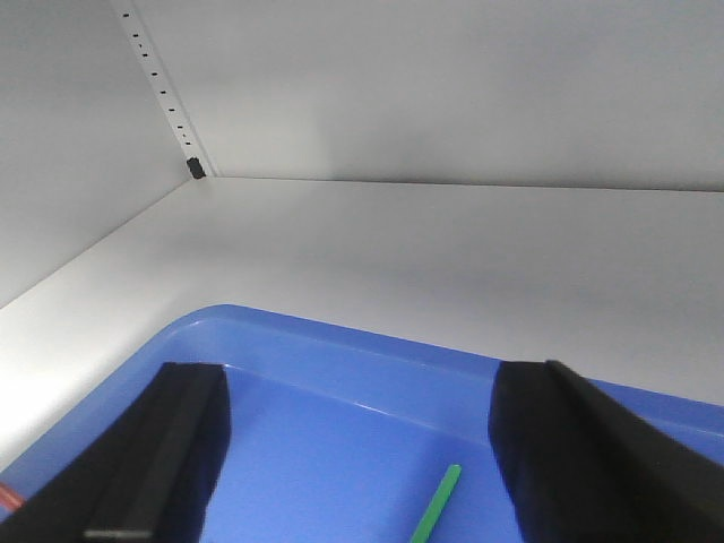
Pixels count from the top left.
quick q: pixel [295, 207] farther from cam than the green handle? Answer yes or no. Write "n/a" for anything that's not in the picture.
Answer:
yes
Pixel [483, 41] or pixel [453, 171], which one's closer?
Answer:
pixel [483, 41]
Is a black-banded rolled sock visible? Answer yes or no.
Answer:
no
